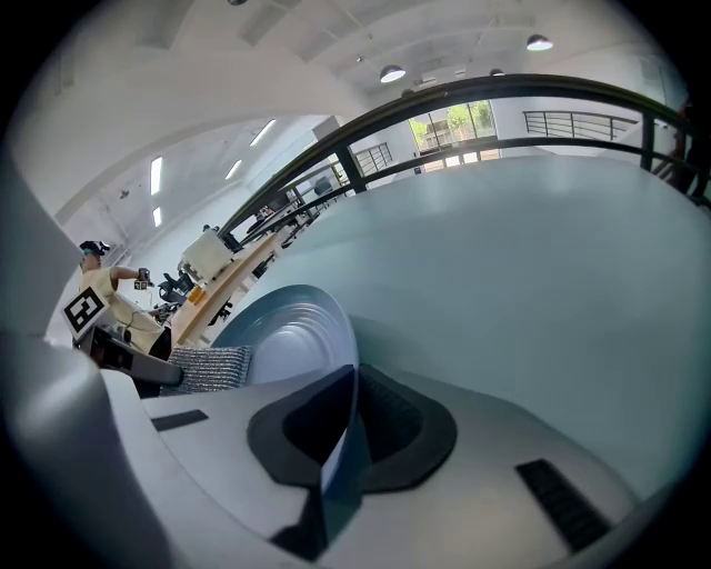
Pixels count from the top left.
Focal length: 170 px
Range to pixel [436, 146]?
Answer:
~180.4 in
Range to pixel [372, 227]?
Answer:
~12.6 in
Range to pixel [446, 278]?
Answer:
~6.2 in
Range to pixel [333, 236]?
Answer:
~14.8 in
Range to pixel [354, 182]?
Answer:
~26.9 in
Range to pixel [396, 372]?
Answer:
~4.5 in
